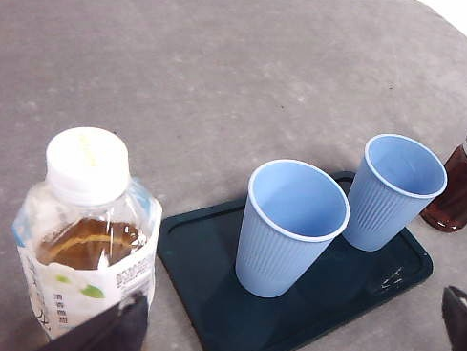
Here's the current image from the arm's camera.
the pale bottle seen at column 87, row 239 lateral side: Left.
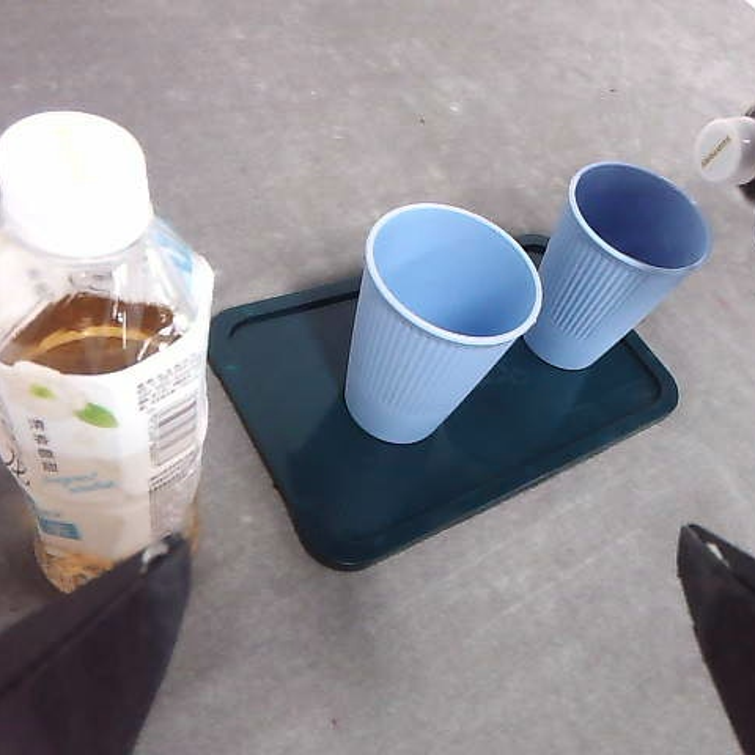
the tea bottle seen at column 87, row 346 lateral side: Left.
